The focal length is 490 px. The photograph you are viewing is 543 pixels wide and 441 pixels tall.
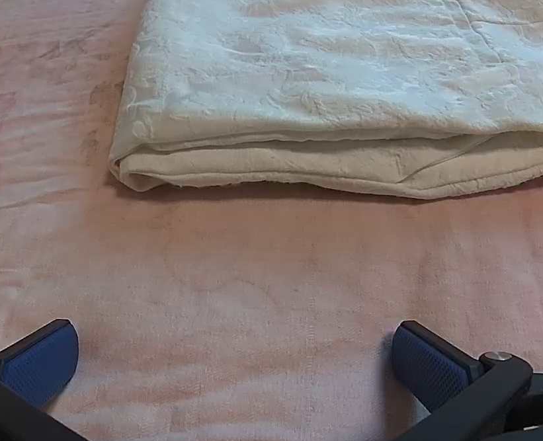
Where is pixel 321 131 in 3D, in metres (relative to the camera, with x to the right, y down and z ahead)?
(0.018, -0.033, 0.181)

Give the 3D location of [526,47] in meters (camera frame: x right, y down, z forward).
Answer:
(0.151, -0.100, 0.251)

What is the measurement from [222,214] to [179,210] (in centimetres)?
1.7

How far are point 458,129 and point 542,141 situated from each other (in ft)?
0.164

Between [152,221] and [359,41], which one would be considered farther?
[359,41]

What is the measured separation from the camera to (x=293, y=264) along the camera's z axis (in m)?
0.175

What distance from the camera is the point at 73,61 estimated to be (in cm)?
26.9

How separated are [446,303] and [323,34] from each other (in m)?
0.149

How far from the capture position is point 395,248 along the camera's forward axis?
180 mm

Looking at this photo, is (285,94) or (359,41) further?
(359,41)

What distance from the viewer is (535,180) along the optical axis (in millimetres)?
210

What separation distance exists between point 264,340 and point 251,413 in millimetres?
26

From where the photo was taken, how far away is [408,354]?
0.436ft

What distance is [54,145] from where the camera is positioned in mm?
215

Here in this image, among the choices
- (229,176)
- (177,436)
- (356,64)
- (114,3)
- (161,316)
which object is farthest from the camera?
(114,3)

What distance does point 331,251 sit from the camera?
0.179 metres

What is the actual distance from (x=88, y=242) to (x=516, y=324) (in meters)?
0.160

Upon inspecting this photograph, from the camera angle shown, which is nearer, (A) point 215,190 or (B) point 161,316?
(B) point 161,316

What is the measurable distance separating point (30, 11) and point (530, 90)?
34.2cm

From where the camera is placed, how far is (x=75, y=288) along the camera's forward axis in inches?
6.42

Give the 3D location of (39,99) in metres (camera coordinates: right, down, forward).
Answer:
(-0.125, -0.065, 0.241)

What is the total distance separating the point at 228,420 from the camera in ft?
0.441

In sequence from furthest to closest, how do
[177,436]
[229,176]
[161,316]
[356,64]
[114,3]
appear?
[114,3] → [356,64] → [229,176] → [161,316] → [177,436]
